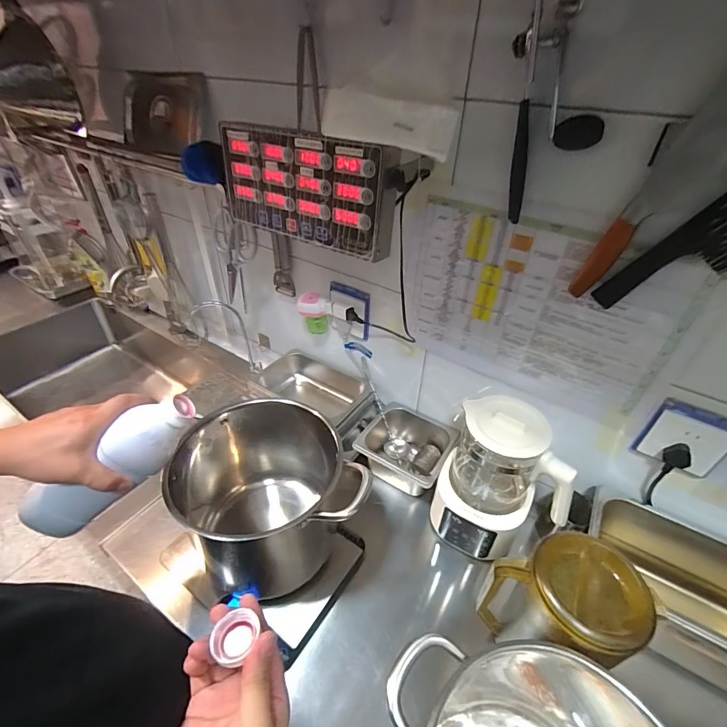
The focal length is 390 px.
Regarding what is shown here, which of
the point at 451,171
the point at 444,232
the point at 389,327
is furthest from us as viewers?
the point at 389,327

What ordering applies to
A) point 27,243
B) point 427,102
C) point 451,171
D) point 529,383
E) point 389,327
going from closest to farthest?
point 427,102
point 451,171
point 529,383
point 389,327
point 27,243

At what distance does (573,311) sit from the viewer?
0.53 meters

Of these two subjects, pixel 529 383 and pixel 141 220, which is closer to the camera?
pixel 529 383

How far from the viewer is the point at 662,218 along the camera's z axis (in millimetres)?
405

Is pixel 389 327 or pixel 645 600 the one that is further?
pixel 389 327

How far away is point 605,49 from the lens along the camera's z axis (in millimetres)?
405

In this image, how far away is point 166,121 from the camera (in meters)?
0.69

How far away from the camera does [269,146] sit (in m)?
0.50

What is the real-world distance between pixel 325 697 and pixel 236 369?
70.3 centimetres

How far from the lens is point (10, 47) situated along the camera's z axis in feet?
2.06

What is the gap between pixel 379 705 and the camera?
0.51 meters

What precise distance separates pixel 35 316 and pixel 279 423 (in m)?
0.82

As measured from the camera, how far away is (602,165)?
42.6 centimetres

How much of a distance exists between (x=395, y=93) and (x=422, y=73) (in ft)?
0.13

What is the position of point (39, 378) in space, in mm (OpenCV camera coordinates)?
(-982, 44, 1177)

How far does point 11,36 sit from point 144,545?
0.84 meters

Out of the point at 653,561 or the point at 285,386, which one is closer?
the point at 653,561

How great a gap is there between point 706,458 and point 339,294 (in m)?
0.61

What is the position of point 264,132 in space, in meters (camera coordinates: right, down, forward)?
(-0.128, -0.299, 0.501)

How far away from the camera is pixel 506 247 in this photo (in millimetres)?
529

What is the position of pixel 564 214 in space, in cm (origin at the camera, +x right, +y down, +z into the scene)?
(24.7, -18.3, 47.3)

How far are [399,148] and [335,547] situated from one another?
604 millimetres
